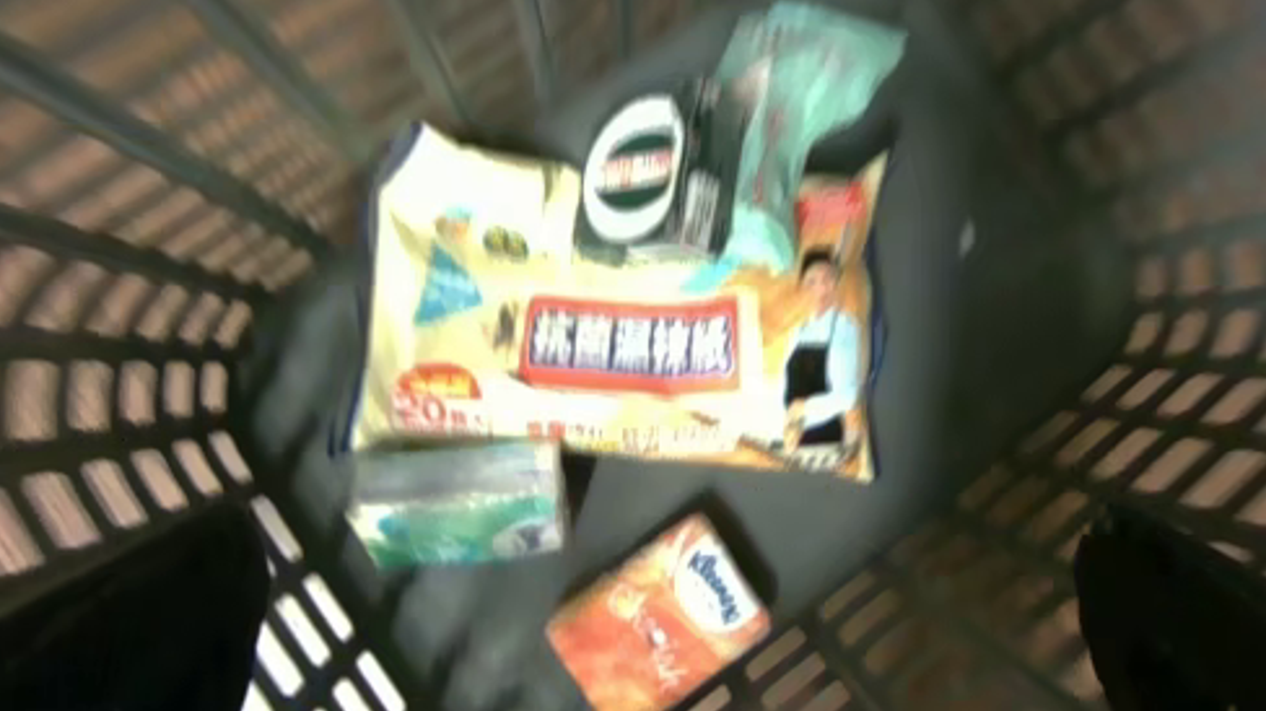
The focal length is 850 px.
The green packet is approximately 0.043 meters in width.
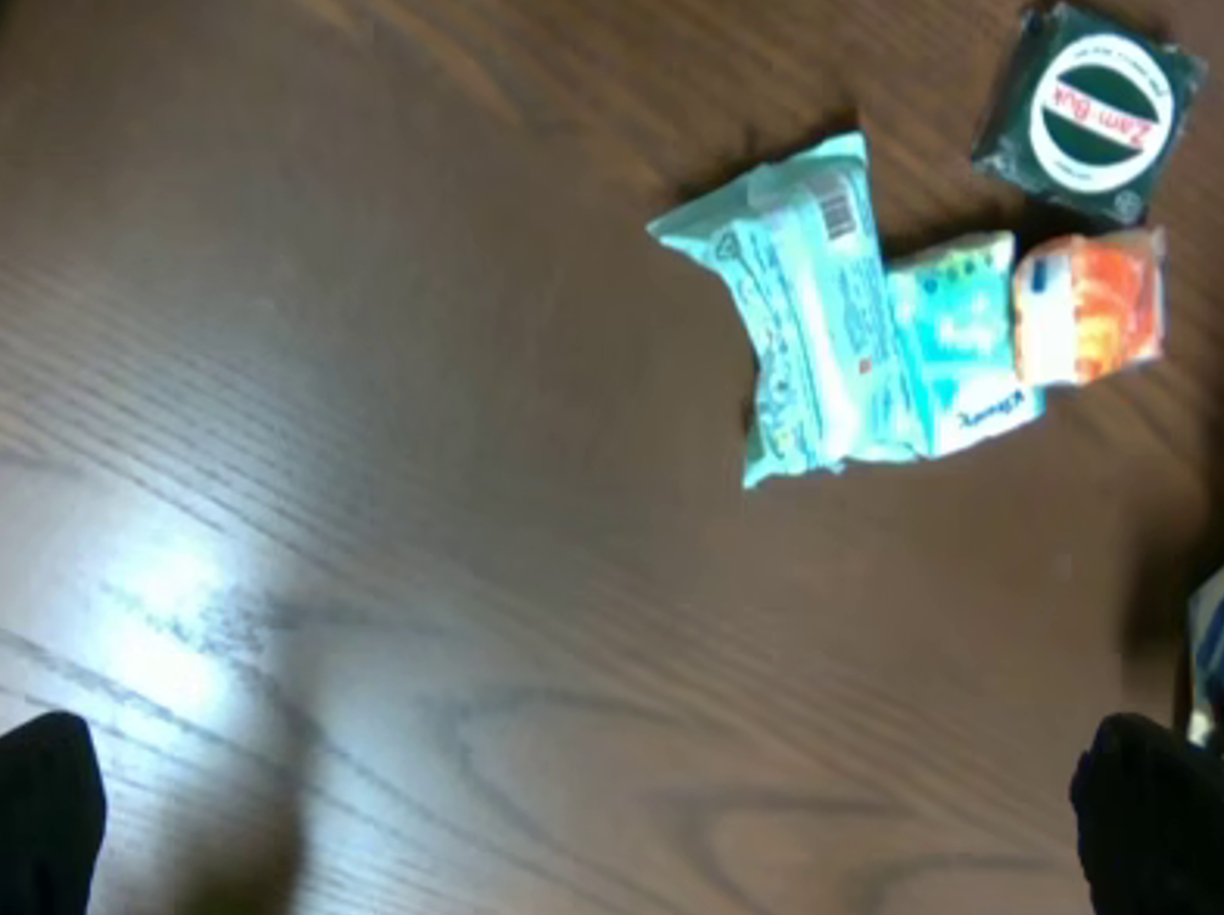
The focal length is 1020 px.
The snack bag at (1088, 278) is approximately 0.055 meters in width.
